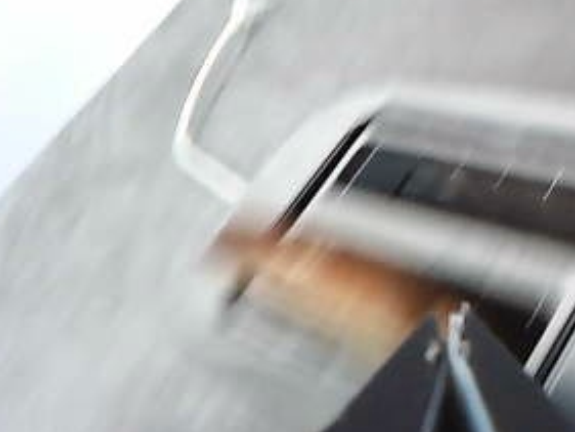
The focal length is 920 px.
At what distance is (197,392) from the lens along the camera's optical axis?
0.66m

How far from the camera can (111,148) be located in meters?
0.96

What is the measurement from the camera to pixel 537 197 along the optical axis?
0.32 metres

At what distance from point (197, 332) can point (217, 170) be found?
0.563 ft

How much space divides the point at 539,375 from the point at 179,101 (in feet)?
2.34

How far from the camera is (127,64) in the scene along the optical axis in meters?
1.08

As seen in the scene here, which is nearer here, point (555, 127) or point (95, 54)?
point (555, 127)

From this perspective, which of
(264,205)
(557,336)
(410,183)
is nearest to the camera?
(557,336)

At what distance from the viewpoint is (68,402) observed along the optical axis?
0.74 metres

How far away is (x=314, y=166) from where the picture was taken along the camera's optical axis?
415 mm

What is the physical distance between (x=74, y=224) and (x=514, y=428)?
2.754 feet

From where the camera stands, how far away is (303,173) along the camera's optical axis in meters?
0.41

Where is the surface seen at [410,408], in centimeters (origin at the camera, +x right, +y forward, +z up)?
(1.3, 10.0, -2.1)

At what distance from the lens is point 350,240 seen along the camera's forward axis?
36.8 centimetres

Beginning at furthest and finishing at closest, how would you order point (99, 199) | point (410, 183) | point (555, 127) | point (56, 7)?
1. point (56, 7)
2. point (99, 199)
3. point (410, 183)
4. point (555, 127)

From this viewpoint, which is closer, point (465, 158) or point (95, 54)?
point (465, 158)

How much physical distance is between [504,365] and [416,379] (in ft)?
0.04

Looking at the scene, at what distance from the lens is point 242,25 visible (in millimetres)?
979

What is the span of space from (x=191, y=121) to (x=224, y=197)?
143 mm

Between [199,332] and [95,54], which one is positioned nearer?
[199,332]

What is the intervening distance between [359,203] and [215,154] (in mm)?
477

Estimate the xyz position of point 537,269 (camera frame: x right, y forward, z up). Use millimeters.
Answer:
(83, 303, -18)

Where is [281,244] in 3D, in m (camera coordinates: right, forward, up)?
(-0.002, 0.392, -0.012)
